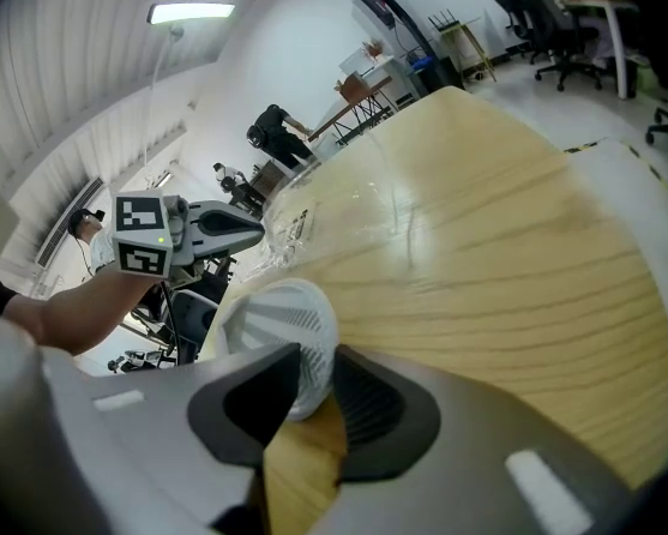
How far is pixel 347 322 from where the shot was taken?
5.99 inches

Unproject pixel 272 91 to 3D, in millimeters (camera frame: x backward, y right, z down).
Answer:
(-2248, -1022, -3094)

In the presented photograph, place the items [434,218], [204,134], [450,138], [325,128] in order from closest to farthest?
[434,218]
[450,138]
[325,128]
[204,134]

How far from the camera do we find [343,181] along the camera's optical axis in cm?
29.5

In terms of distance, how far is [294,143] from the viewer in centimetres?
215.4

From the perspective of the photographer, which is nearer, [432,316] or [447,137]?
[432,316]

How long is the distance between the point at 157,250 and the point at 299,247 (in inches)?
7.62

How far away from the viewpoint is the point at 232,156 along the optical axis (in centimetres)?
350.1

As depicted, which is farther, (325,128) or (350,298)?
(325,128)

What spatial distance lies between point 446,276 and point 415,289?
2.4cm

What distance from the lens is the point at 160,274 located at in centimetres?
15.6

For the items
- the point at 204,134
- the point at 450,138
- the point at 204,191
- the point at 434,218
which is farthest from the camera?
the point at 204,191

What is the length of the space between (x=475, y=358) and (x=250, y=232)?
26.5 centimetres

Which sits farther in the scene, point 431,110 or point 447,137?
point 431,110

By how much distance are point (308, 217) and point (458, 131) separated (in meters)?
0.263

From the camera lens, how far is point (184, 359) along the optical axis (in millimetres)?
1231

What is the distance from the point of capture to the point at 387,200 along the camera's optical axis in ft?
0.638

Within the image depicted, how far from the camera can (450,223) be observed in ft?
0.428

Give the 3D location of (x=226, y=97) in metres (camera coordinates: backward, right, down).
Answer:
(-2.299, -2.058, -3.315)

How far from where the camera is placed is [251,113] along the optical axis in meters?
2.609

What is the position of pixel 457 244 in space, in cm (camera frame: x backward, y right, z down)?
(-12.0, 9.1, -1.6)

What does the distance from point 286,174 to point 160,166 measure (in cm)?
348.6
